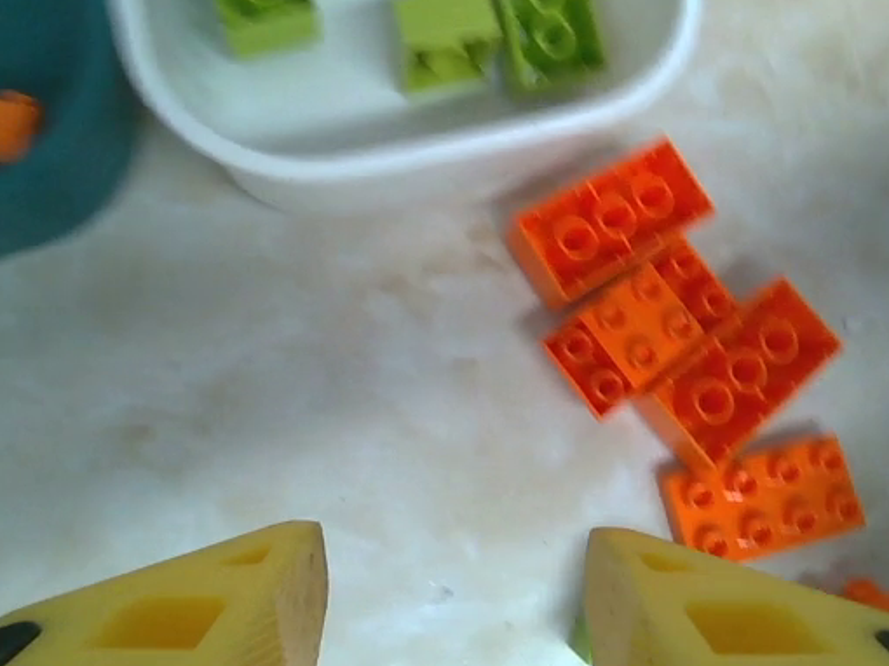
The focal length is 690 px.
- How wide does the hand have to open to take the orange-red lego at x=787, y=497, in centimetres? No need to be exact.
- 3 cm.
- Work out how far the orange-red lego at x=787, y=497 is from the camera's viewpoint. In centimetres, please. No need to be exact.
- 23 cm.
